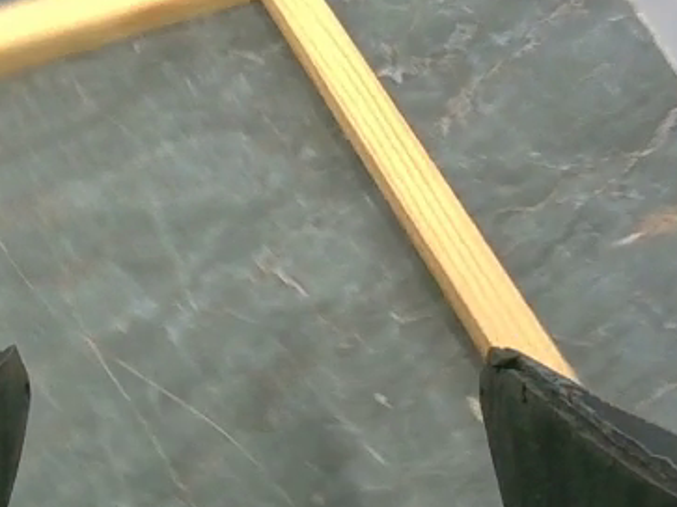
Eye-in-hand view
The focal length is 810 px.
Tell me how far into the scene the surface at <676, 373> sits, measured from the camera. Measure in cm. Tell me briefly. About 29.7 centimeters from the camera.
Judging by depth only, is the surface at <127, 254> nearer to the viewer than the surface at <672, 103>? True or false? true
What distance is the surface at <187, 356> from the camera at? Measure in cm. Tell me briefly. Close to 27.1 centimeters.
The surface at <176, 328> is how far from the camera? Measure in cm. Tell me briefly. 27.5 centimeters or so.
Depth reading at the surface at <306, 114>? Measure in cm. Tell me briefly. I'd say 32.9 centimeters.
